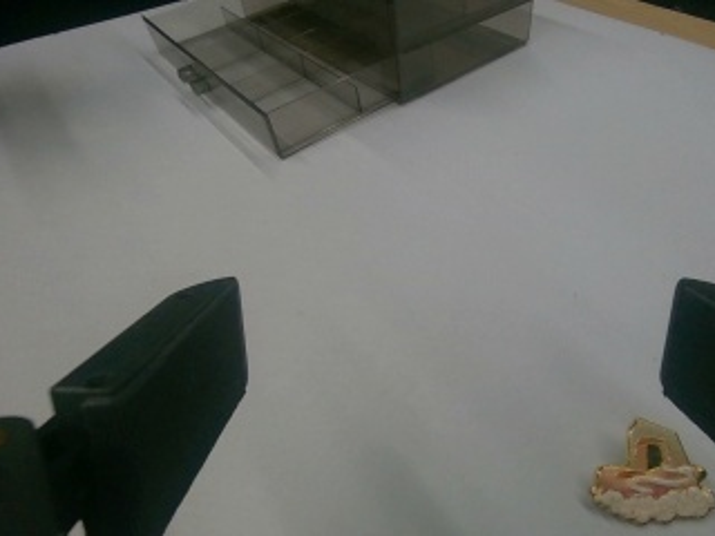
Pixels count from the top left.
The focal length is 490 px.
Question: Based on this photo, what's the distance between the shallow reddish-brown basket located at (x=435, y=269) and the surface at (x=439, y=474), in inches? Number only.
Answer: No shallow reddish-brown basket in this image.

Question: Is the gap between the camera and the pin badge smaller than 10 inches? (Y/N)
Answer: Y.

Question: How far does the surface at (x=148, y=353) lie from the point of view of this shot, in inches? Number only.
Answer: 2.6

